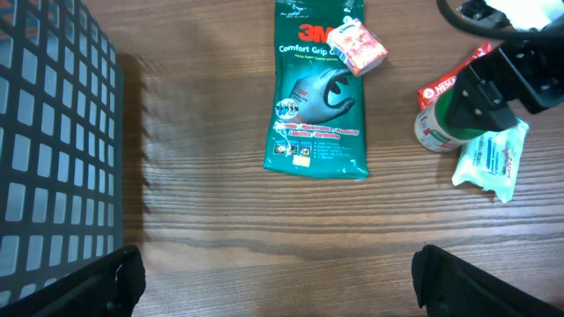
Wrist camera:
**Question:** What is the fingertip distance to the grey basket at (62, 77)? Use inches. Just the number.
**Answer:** 11.3

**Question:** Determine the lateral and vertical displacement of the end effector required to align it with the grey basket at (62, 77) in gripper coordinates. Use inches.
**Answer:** 8.1 left / 1.0 up

